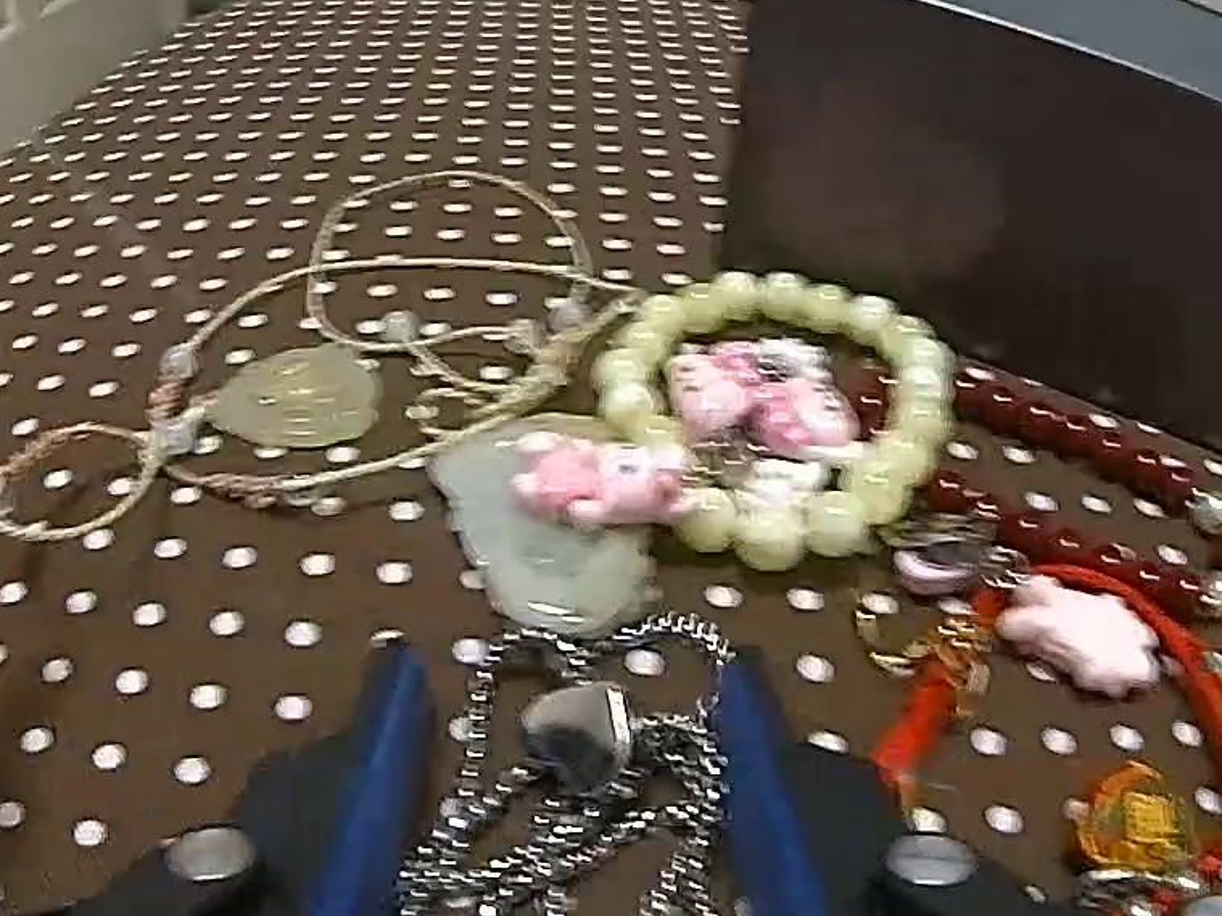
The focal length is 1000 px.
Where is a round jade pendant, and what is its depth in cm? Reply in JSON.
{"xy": [303, 400], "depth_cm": 16.4}
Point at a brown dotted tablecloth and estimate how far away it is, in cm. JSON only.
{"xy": [182, 667], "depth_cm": 12.6}
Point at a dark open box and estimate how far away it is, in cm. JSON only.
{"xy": [1084, 214], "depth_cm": 15.8}
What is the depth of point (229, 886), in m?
0.072
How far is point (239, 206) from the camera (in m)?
0.216
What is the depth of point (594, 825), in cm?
11.2
